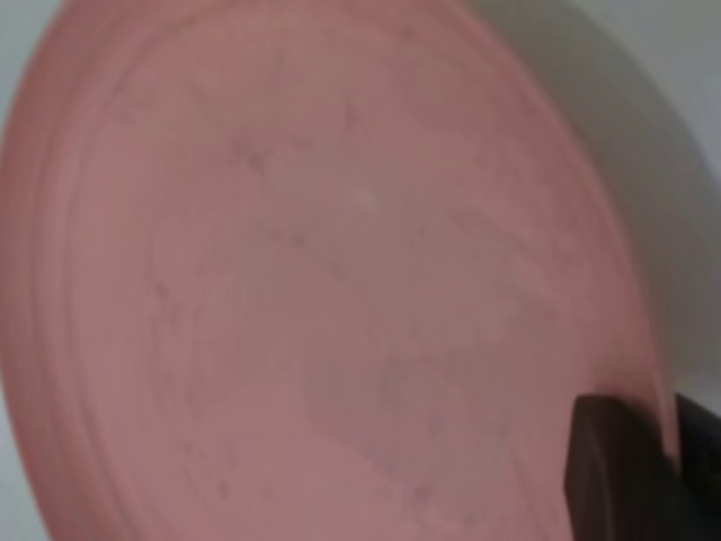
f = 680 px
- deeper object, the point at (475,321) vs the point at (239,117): the point at (239,117)
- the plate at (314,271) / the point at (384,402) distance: 31 mm
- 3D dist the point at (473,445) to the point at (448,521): 18 mm
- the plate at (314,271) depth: 145 mm
